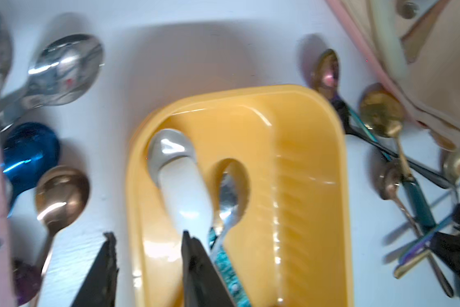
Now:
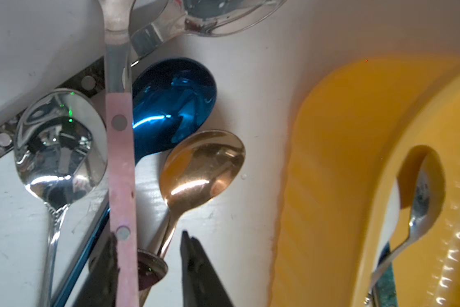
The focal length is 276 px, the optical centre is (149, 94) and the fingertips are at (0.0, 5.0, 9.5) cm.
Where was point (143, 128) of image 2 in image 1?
[12, 172]
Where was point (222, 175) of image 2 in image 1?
[71, 197]
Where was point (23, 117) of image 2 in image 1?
out of view
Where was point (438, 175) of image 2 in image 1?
[239, 177]
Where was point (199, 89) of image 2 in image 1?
[48, 141]
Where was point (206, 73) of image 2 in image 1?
[51, 130]
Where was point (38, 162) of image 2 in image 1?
out of view
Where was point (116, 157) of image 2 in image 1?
out of view
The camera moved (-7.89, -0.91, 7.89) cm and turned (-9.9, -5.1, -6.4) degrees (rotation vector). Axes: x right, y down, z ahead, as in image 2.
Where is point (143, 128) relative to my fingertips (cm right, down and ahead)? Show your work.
In image 1: (12, 172)
Lens distortion: small
Without the rotation = (12, 172) rotated by (9.9, 5.1, 6.4) degrees = (40, 107)
Parallax in x = 40 - 143 = -103 px
Pixels from centre = 40 - 149 = -109 px
Depth = (focal length * move right - pixels from centre * move ahead) / parallax = (276 * (-7.89) - (-109) * 7.89) / (-103) = (-2177.64 - (-860.01)) / (-103) = -1317.63 / (-103) = 12.8 cm
Right of the camera = (x - centre x) * depth / focal length = (143 - 149) * 12.8 / 276 = -0.3 cm
Down from the camera = (y - centre y) * depth / focal length = (128 - 94) * 12.8 / 276 = 1.6 cm
Offset = (right, down, depth) - fingertips = (-0.3, 1.6, 12.8) - (0.0, 5.0, 9.5) = (-0.3, -3.4, 3.3) cm
If I closed now, would that point be between the fingertips? no
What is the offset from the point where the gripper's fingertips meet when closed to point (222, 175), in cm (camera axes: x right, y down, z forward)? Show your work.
In image 1: (71, 197)
Lens distortion: small
Without the rotation = (71, 197) rotated by (9.9, 5.1, 6.4) degrees = (92, 137)
Parallax in x = 92 - 222 = -130 px
Pixels from centre = 92 - 149 = -57 px
Depth = (focal length * move right - pixels from centre * move ahead) / parallax = (276 * (-7.89) - (-57) * 7.89) / (-130) = (-2177.64 - (-449.73)) / (-130) = -1727.91 / (-130) = 13.3 cm
Right of the camera ~ 3.5 cm
Down from the camera ~ 3.7 cm
Offset = (right, down, depth) - fingertips = (3.5, 3.7, 13.3) - (0.0, 5.0, 9.5) = (3.5, -1.3, 3.8) cm
If I closed now, would that point be between the fingertips? no
